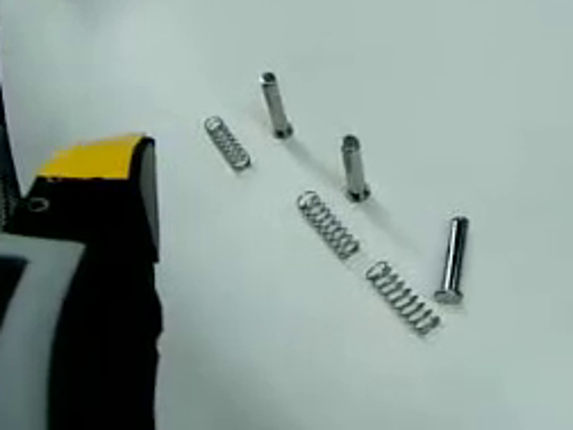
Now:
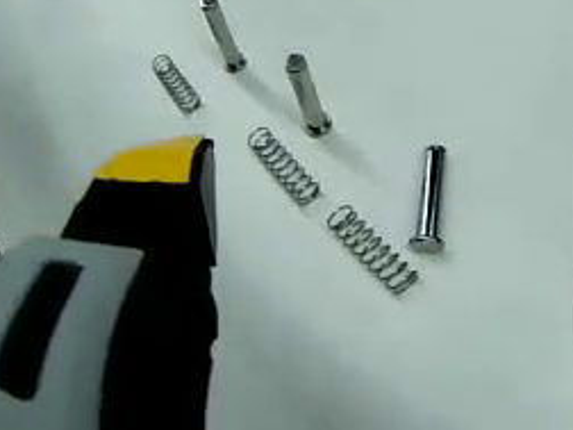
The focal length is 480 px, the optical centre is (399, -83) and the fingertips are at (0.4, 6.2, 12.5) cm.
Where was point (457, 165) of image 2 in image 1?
[477, 234]
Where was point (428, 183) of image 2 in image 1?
[453, 247]
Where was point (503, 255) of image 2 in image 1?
[513, 309]
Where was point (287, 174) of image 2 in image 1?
[331, 232]
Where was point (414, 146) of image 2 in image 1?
[442, 216]
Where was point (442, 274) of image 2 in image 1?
[461, 321]
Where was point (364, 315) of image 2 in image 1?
[395, 352]
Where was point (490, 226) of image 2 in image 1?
[503, 285]
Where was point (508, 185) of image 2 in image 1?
[520, 252]
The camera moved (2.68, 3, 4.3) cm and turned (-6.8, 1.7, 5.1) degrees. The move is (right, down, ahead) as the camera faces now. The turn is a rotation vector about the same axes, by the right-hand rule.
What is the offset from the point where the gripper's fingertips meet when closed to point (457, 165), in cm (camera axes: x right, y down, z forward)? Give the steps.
Match in image 1: (477, 234)
Lens distortion: too large to triangulate
Depth ≈ 22.9 cm
Right of the camera ≈ 3.1 cm
Down from the camera ≈ 13.2 cm
Offset = (right, down, depth) - fingertips = (3.1, 13.2, 22.9) - (0.4, 6.2, 12.5) = (2.7, 7.0, 10.4) cm
Would the fingertips close on that exact spot? no
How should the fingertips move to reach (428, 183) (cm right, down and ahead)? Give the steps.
Match in image 1: (453, 247)
Lens distortion: too large to triangulate
Depth ≈ 21.3 cm
Right of the camera ≈ 1.4 cm
Down from the camera ≈ 13.3 cm
Offset = (right, down, depth) - fingertips = (1.4, 13.3, 21.3) - (0.4, 6.2, 12.5) = (1.0, 7.1, 8.8) cm
Would the fingertips close on that exact spot? no
